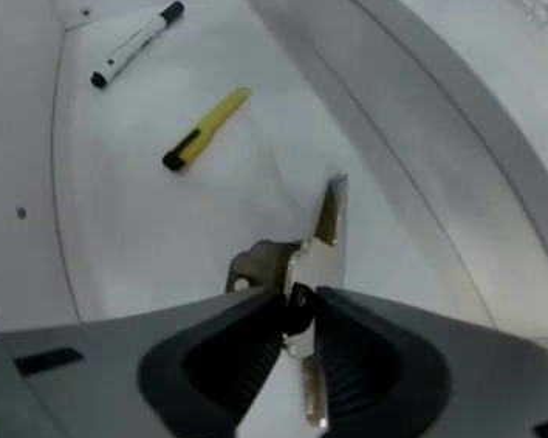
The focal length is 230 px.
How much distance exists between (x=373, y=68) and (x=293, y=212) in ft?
0.49

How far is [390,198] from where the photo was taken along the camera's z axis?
0.19m

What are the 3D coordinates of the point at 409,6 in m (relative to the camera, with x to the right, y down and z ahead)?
(0.059, -0.092, 0.065)

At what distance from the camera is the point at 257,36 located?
0.22m

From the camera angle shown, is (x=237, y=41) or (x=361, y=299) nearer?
(x=361, y=299)

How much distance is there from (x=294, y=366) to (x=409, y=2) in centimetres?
22.1

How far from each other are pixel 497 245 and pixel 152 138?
29.1 centimetres

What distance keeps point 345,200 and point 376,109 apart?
0.10 metres

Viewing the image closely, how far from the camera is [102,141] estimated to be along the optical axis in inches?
6.45

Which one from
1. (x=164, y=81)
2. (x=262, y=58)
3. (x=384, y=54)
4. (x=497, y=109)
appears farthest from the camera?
(x=262, y=58)

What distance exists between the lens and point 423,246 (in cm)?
17.9

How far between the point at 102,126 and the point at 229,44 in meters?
0.15

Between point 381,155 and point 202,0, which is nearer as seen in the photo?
point 381,155

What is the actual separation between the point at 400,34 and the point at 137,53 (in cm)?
24.8

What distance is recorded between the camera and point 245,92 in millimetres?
188

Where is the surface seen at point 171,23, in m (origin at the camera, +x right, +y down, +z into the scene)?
(-0.129, -0.219, 0.205)

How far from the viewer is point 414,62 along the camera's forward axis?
133 millimetres

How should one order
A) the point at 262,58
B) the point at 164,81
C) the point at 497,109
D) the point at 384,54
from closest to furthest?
the point at 497,109
the point at 384,54
the point at 164,81
the point at 262,58

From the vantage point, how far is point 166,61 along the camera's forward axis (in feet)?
0.62

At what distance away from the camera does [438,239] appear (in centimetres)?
18.2

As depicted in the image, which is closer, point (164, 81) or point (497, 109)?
point (497, 109)

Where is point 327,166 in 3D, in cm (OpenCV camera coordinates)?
(4.4, -4.3, 18.5)

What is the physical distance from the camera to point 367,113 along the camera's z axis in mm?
204
